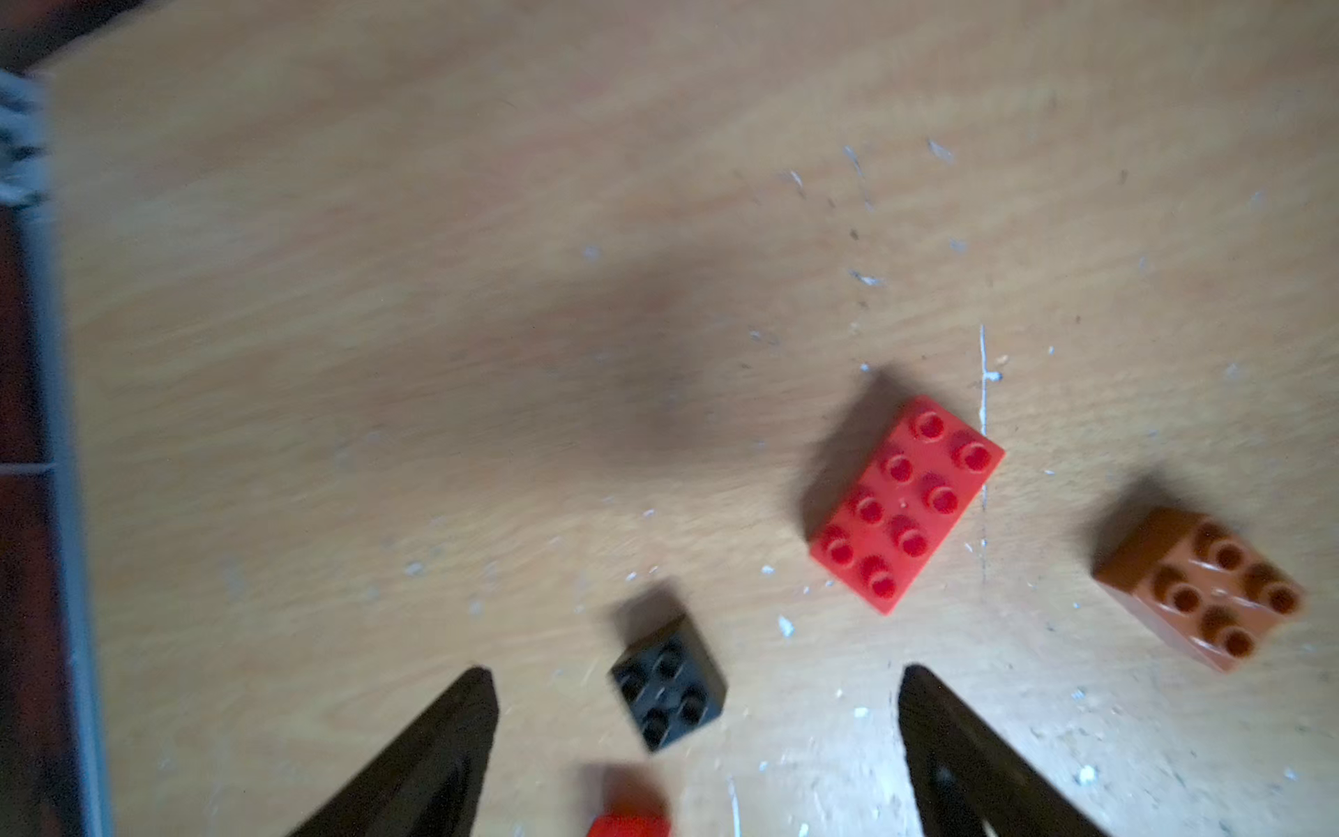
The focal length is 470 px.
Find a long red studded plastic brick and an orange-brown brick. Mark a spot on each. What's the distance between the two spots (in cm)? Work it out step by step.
Long red studded plastic brick: pixel (932, 466), depth ~ 15.3 cm
Orange-brown brick: pixel (1188, 577), depth ~ 14.0 cm
Difference in the image plane ~ 7.6 cm
Depth difference = 15.3 - 14.0 = 1.3 cm
Distance = sqrt(difference in the image plane**2 + depth difference**2) = sqrt(7.6**2 + 1.3**2) = 7.7 cm
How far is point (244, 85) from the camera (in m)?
0.234
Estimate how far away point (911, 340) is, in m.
0.172
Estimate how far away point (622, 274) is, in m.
0.194
